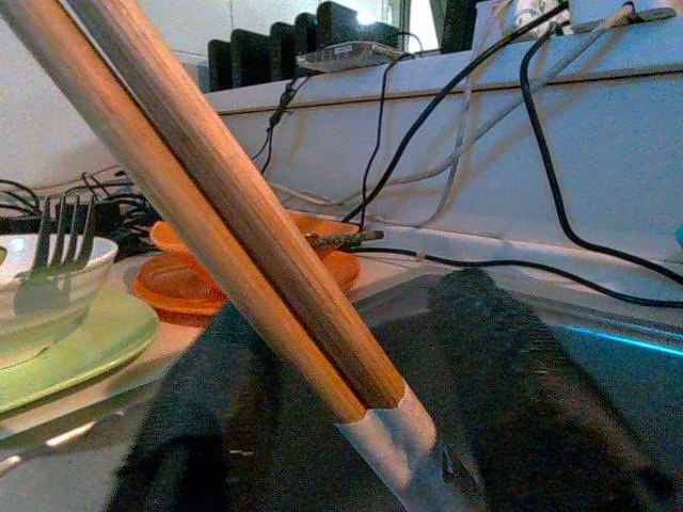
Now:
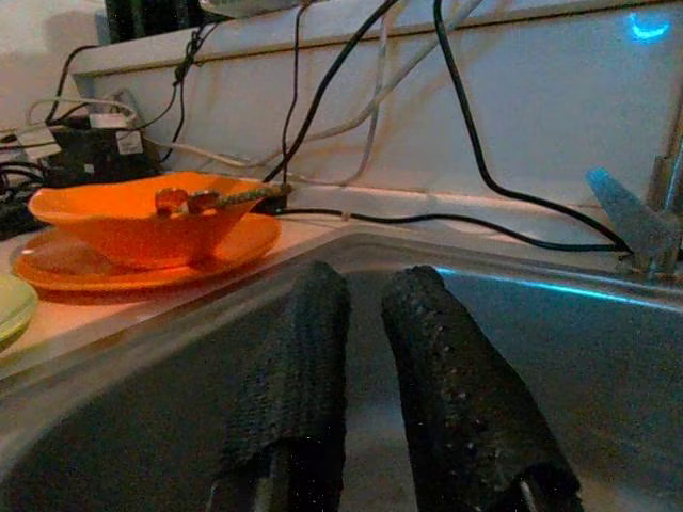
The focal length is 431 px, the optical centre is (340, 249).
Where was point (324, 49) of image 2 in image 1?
[409, 101]
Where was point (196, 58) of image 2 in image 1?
[289, 106]
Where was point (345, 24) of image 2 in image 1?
[430, 79]
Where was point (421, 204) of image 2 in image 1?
[495, 249]
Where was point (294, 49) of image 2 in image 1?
[379, 100]
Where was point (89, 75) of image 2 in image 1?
hidden
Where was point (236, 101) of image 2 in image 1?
[321, 145]
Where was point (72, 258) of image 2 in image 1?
[178, 283]
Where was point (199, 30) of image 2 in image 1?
[292, 82]
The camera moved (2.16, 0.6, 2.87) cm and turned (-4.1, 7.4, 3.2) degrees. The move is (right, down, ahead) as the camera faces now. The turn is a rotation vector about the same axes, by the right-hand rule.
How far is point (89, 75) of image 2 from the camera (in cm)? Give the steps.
In image 1: hidden, so can't triangulate
Depth ≈ 74.0 cm
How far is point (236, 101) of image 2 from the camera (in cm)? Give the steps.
In image 1: (321, 145)
Lens distortion: small
Without the rotation = (321, 145) rotated by (4.1, -7.4, -3.2) degrees = (257, 113)
Disparity in x = 257 − 236 = 21 px
Pixels from centre = 257 − 340 = -83 px
Depth = (focal length × move right − pixels from centre × move ahead) ÷ disparity = (431 × 2.16 − (-83) × 2.87) ÷ 21 = (930.96 − (-238.21)) ÷ 21 = 1169.17 ÷ 21 = 55.7 cm
